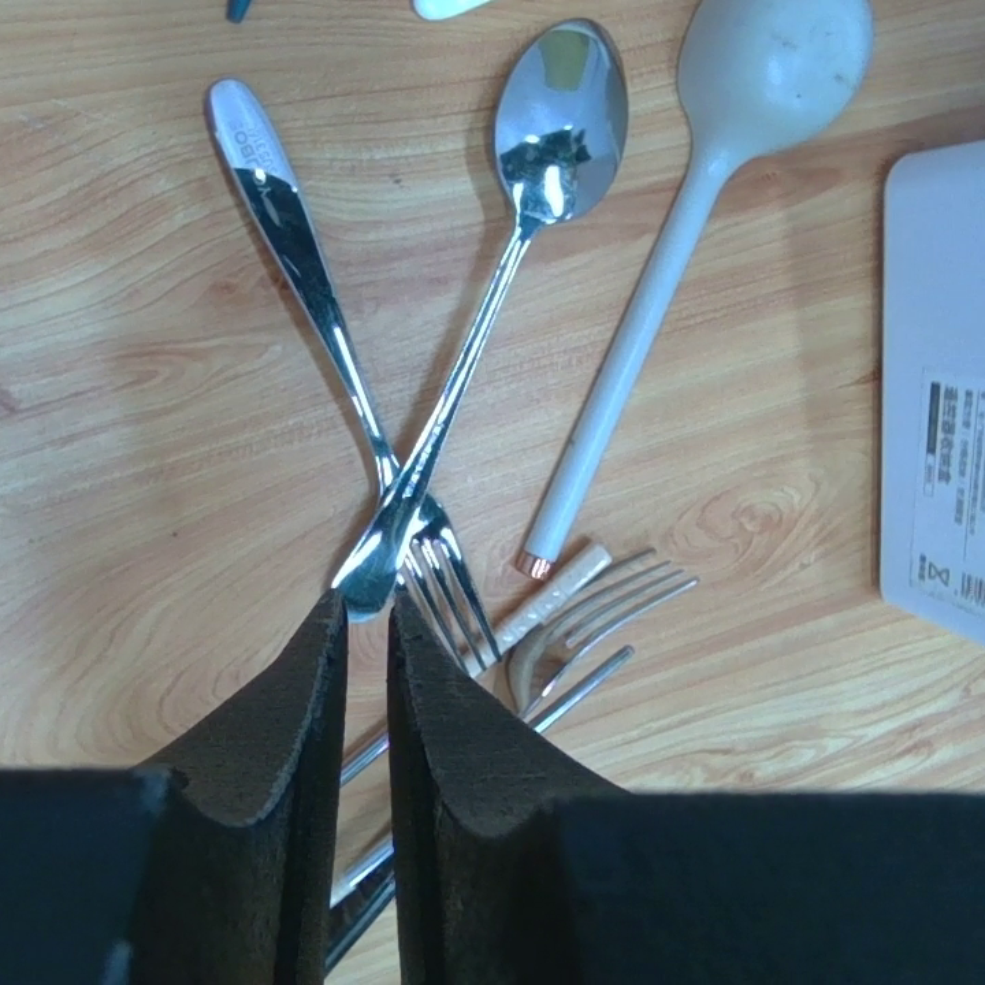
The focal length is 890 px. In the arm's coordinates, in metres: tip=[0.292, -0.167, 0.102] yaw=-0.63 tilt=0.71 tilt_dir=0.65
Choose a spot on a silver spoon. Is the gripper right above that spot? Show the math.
Silver spoon: pixel (561, 104)
Going straight down, the gripper lands at: (283, 503)
Offset right in the image ≈ 0.070 m
Offset up in the image ≈ 0.103 m
Image right, in the arm's axes = (cos(yaw), sin(yaw)) = (cos(-0.63), sin(-0.63)) = (0.808, -0.589)
Image up, in the arm's axes = (-sin(yaw), cos(yaw)) = (0.589, 0.808)
Move = offset right × image right + offset up × image up = 0.070 × (0.808, -0.589) + 0.103 × (0.589, 0.808) = (0.117, 0.042) m
Goal = tip + move = (0.292, -0.167) + (0.117, 0.042) = (0.409, -0.125) m
Length of the move = √(0.117² + 0.042²) = 0.124 m
Lined up (within 0.02 m)? 0.124 ≥ 0.02, so no
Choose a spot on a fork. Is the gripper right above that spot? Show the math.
Fork: pixel (635, 586)
Going straight down, the gripper lands at: (283, 503)
Offset right in the image ≈ 0.109 m
Offset up in the image ≈ -0.031 m
Image right, in the arm's axes = (cos(yaw), sin(yaw)) = (cos(-0.63), sin(-0.63)) = (0.808, -0.589)
Image up, in the arm's axes = (-sin(yaw), cos(yaw)) = (0.589, 0.808)
Move = offset right × image right + offset up × image up = 0.109 × (0.808, -0.589) + (-0.031) × (0.589, 0.808) = (0.070, -0.089) m
Goal = tip + move = (0.292, -0.167) + (0.070, -0.089) = (0.362, -0.256) m
Length of the move = √(0.070² + (-0.089)²) = 0.113 m
Lined up (within 0.02 m)? 0.113 ≥ 0.02, so no
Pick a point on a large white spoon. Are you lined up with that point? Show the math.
Large white spoon: pixel (775, 52)
Going straight down, the gripper lands at: (283, 503)
Offset right in the image ≈ 0.118 m
Offset up in the image ≈ 0.115 m
Image right, in the arm's axes = (cos(yaw), sin(yaw)) = (cos(-0.63), sin(-0.63)) = (0.808, -0.589)
Image up, in the arm's axes = (-sin(yaw), cos(yaw)) = (0.589, 0.808)
Move = offset right × image right + offset up × image up = 0.118 × (0.808, -0.589) + 0.115 × (0.589, 0.808) = (0.163, 0.023) m
Goal = tip + move = (0.292, -0.167) + (0.163, 0.023) = (0.455, -0.144) m
Length of the move = √(0.163² + 0.023²) = 0.165 m
Lined up (within 0.02 m)? 0.165 ≥ 0.02, so no
